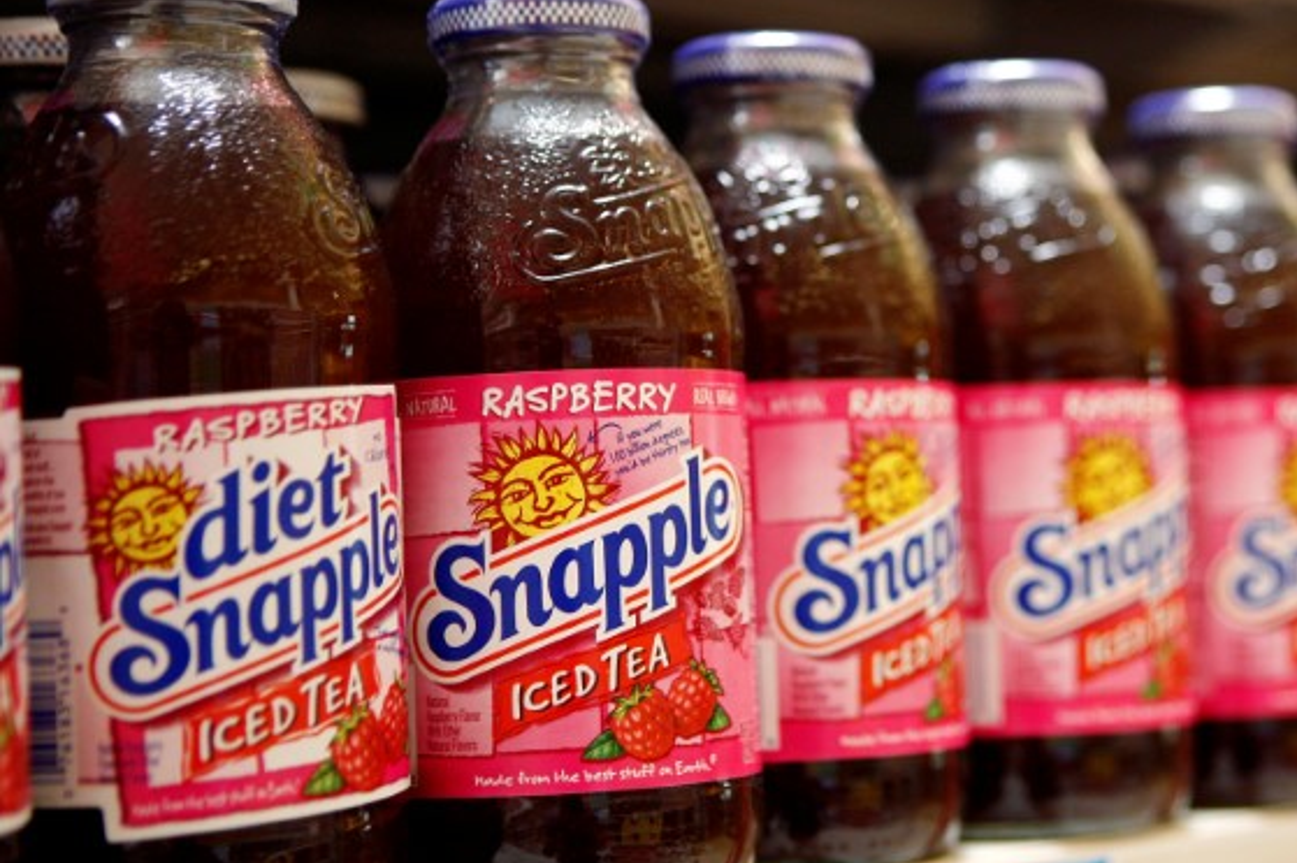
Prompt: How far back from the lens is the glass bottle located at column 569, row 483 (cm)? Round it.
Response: 59 cm

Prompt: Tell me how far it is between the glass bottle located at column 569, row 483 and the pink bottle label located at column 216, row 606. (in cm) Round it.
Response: 7 cm

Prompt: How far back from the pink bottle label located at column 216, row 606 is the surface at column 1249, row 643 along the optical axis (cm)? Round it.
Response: 19 cm

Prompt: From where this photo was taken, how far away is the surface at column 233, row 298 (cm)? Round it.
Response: 55 cm

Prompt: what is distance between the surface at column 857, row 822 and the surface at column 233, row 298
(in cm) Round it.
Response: 17 cm

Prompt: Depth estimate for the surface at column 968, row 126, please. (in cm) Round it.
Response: 73 cm

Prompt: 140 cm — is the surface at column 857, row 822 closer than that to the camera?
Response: yes

